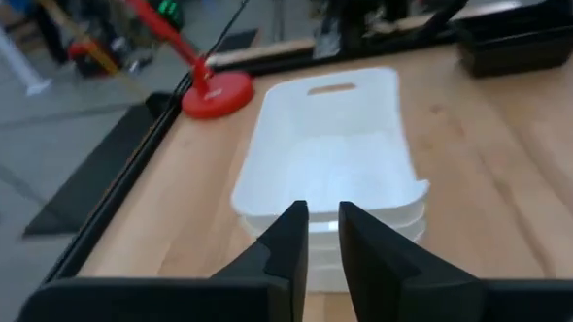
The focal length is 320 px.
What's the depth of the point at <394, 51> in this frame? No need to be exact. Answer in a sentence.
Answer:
It's about 63 centimeters away.
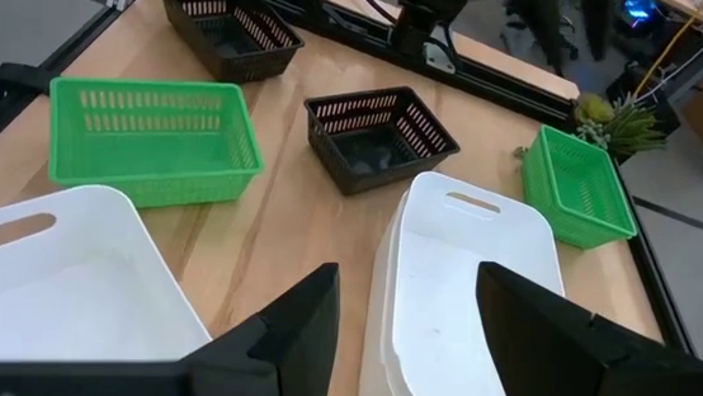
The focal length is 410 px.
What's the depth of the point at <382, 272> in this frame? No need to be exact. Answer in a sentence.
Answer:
It's about 36 centimeters away.
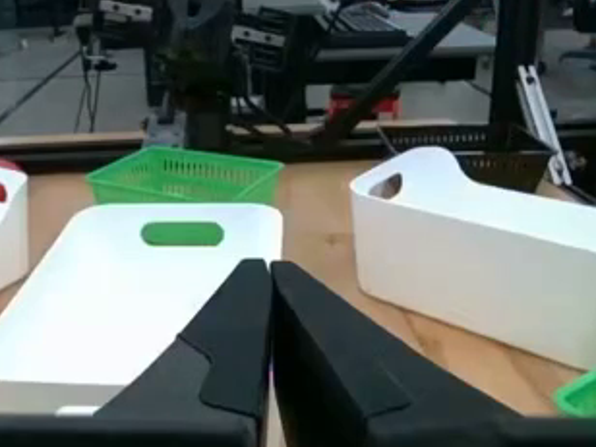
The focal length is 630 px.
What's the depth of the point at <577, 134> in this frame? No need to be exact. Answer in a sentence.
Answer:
It's about 83 centimeters away.
